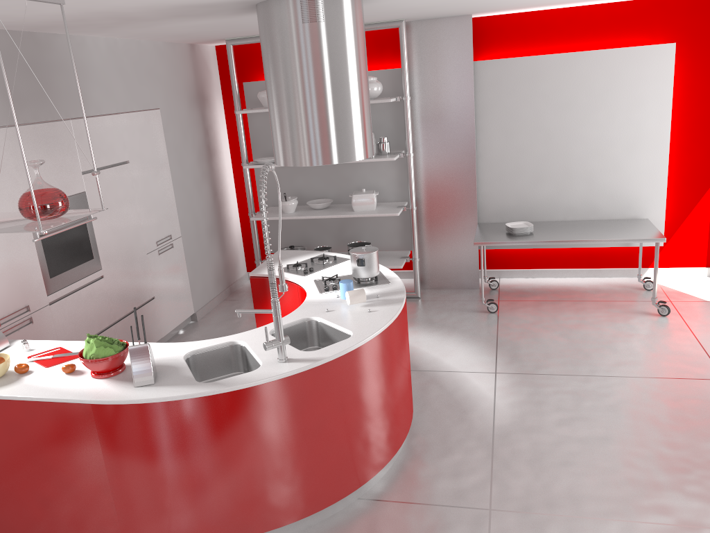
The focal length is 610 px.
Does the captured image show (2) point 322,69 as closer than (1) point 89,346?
No

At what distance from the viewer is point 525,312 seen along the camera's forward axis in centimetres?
554

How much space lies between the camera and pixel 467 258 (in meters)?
6.17

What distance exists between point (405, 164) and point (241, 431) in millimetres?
3899

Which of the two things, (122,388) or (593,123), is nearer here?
(122,388)

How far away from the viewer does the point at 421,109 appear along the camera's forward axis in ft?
19.2

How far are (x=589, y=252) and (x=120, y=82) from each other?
465 cm

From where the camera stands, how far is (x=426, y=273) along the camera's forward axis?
6316 mm

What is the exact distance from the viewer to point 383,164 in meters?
6.15

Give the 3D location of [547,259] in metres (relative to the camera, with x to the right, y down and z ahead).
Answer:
(1.99, -0.08, 6.36)

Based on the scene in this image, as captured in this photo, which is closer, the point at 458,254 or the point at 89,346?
the point at 89,346

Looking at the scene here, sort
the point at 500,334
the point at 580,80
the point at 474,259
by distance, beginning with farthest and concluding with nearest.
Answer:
the point at 474,259, the point at 580,80, the point at 500,334

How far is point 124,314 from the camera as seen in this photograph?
16.1ft

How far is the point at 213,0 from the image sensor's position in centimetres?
335

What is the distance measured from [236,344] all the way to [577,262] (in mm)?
4259

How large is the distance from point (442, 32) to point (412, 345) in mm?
2850

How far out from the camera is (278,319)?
2.84 metres

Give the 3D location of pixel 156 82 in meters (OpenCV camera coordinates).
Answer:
(-1.74, -1.62, 5.40)

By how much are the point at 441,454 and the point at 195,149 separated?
3940 millimetres

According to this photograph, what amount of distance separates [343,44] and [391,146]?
8.43ft

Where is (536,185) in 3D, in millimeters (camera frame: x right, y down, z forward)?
(1731, -771, 5870)

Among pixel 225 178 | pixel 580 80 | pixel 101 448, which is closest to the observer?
pixel 101 448

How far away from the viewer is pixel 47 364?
310cm
